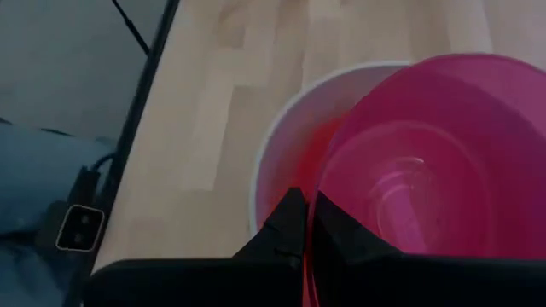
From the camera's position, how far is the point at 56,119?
1.30 meters

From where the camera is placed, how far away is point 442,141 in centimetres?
14.9

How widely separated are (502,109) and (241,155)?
23.4 cm

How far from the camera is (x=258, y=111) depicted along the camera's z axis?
33.1 centimetres

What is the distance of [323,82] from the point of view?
170 mm

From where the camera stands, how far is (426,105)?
5.61 inches

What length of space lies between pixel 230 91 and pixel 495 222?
29.1cm

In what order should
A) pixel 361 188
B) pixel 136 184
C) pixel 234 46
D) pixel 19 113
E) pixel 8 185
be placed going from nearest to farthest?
1. pixel 361 188
2. pixel 136 184
3. pixel 234 46
4. pixel 8 185
5. pixel 19 113

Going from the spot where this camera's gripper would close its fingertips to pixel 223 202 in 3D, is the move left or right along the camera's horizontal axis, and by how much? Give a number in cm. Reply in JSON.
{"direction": "left", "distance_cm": 6.5}

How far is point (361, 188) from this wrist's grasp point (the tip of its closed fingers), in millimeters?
49

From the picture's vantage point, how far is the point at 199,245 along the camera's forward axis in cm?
28.2

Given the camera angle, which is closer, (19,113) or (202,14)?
(202,14)

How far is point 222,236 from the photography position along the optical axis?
11.08 inches

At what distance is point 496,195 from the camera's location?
0.15 metres

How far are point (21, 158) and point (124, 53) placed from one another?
3.561 feet

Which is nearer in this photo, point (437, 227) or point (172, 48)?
point (437, 227)

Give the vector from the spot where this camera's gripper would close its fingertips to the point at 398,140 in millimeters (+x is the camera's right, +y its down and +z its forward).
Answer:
(55, -26, 38)

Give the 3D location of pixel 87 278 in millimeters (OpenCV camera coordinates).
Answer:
(-196, 129, 287)

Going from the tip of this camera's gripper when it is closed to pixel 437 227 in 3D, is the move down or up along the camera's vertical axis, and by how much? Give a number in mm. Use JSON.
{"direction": "down", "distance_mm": 20}

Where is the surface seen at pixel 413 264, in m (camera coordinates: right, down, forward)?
(0.018, 0.014, 0.036)

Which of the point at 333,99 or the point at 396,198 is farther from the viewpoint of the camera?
the point at 333,99

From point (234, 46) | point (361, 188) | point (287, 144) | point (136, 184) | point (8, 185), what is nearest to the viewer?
point (361, 188)

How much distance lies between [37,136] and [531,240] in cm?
71.9

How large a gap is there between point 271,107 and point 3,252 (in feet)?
1.90

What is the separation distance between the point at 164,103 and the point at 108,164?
0.10 metres

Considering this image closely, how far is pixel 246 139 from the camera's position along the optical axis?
0.32 meters

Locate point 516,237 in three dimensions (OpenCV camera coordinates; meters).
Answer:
(0.122, 0.042, 0.139)
